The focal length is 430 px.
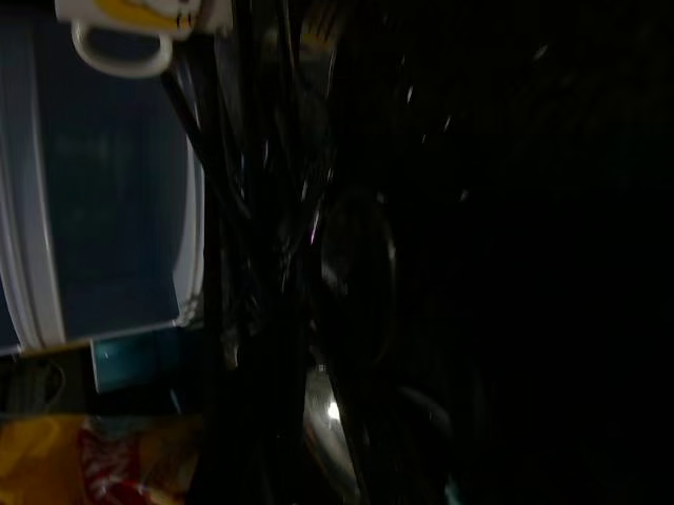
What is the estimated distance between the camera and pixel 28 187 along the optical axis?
0.738ft

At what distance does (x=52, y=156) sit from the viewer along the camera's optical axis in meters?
0.230

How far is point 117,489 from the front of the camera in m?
0.280

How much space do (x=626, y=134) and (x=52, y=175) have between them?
0.859 feet

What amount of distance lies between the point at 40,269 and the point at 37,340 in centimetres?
5.2

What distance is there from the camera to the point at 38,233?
23.3 cm

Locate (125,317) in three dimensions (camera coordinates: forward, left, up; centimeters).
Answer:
(29.7, 14.8, -4.6)

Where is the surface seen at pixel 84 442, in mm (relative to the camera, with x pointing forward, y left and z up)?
(311, 186, -140)

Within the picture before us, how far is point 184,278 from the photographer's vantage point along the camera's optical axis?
308 mm

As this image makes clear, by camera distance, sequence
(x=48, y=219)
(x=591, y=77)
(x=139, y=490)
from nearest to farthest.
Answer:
1. (x=591, y=77)
2. (x=48, y=219)
3. (x=139, y=490)

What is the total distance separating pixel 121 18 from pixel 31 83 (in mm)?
62

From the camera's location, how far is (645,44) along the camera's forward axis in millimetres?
61

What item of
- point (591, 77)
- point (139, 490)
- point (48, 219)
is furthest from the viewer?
point (139, 490)

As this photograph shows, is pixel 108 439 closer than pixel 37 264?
No

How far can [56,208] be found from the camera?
9.31 inches

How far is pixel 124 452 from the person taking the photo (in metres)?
0.302

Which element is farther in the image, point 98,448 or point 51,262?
point 98,448

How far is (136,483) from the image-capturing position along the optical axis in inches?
11.20

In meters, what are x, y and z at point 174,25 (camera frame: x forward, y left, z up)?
(0.229, 0.088, 0.122)

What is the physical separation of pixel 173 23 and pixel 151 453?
28.1 centimetres

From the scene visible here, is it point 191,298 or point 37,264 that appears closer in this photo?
point 37,264

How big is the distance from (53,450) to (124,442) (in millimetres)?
47
